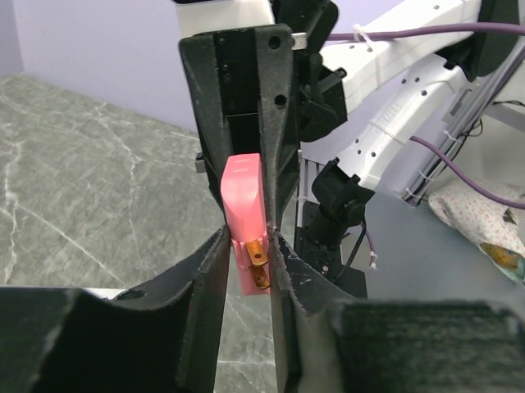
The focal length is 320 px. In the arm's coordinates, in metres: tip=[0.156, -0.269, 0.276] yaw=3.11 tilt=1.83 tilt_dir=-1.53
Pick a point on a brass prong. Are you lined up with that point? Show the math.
Brass prong: at (256, 251)
Going straight down, the gripper lands at: (248, 236)
Offset right in the image ≈ 0.003 m
Offset up in the image ≈ -0.010 m
Image right, in the arm's axes = (cos(yaw), sin(yaw)) = (cos(3.11), sin(3.11)) = (-1.000, 0.032)
Image up, in the arm's axes = (-sin(yaw), cos(yaw)) = (-0.032, -1.000)
Move = offset right × image right + offset up × image up = 0.003 × (-1.000, 0.032) + (-0.010) × (-0.032, -1.000) = (-0.003, 0.010) m
Target = tip + move = (0.156, -0.269) + (-0.003, 0.010) = (0.153, -0.259) m
Length of the move = √((-0.003)² + 0.010²) = 0.010 m
Lined up (within 0.02 m)? 0.010 < 0.02, so yes
